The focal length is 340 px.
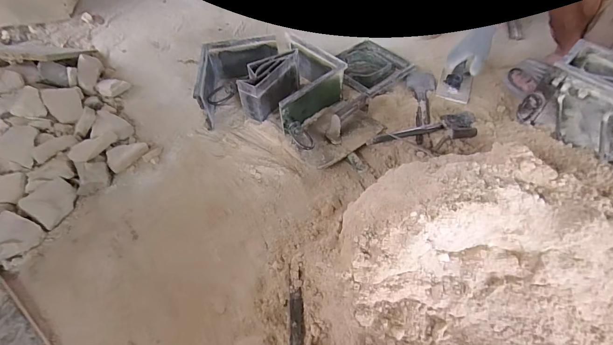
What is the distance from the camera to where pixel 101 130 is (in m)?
0.843

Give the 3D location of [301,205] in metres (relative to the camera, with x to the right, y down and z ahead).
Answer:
(-0.011, 0.071, 0.728)

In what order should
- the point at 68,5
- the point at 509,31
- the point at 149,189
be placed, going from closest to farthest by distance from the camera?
the point at 149,189 → the point at 509,31 → the point at 68,5

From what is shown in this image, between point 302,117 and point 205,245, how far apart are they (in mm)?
371

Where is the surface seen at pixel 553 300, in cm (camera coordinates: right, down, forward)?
(37.0, 19.1, 50.5)

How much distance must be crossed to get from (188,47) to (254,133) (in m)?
0.487

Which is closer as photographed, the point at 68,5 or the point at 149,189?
the point at 149,189

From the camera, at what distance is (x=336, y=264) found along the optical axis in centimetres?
57.9

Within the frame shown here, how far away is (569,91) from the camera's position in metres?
0.686

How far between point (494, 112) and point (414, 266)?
53.3 centimetres

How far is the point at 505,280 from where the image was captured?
1.760 feet

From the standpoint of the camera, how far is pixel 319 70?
2.948 ft

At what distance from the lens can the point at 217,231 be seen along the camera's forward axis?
707 mm

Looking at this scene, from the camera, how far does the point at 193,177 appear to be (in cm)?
79.1

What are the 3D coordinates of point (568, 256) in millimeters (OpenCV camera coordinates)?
(381, 122, 491)

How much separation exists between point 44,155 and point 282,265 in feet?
2.193

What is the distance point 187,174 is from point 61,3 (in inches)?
39.43

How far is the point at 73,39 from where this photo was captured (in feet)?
3.927

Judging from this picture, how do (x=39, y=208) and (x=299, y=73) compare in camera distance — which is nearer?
(x=39, y=208)

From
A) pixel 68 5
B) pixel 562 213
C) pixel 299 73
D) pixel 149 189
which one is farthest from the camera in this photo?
pixel 68 5

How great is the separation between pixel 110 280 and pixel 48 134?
0.463 m

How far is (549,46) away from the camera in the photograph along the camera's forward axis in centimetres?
98.3
